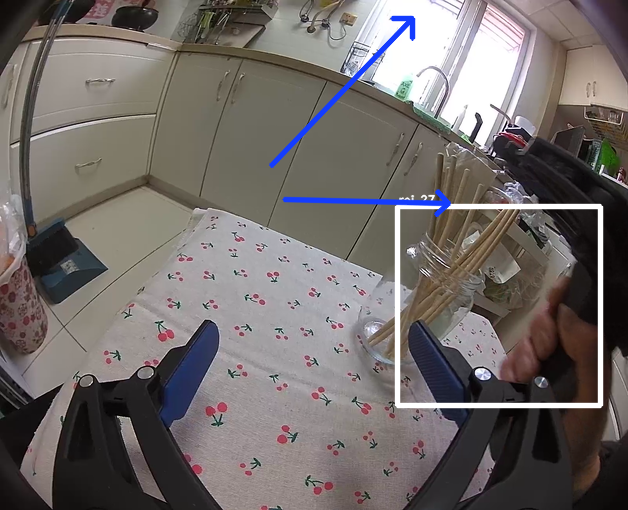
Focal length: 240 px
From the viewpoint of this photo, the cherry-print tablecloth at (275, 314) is 8.3 inches away.
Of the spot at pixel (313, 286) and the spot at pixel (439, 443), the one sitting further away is the spot at pixel (313, 286).
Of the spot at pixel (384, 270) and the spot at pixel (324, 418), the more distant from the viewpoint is the spot at pixel (384, 270).
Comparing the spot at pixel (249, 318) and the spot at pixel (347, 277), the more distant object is the spot at pixel (347, 277).
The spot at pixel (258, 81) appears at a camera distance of 30.0 inches.
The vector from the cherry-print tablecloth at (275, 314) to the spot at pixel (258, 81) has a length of 37.0 inches.
